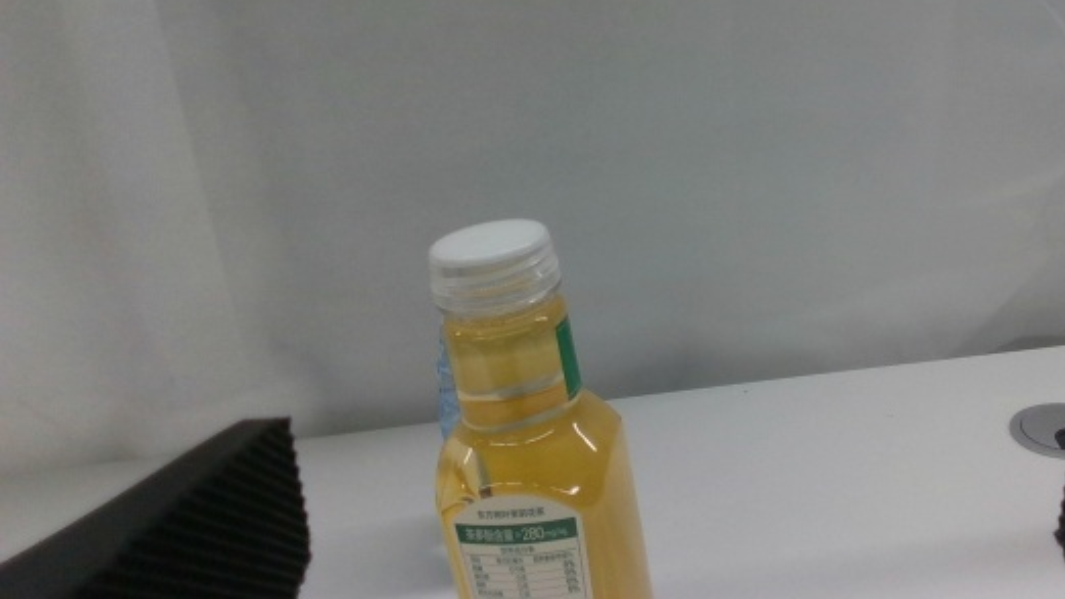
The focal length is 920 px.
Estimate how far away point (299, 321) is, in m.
0.612
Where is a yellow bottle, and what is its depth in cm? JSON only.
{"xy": [528, 456], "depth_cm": 28.8}
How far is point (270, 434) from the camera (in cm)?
11.2
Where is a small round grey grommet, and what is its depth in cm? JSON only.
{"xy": [1053, 430], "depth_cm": 51.2}
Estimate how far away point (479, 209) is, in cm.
59.3
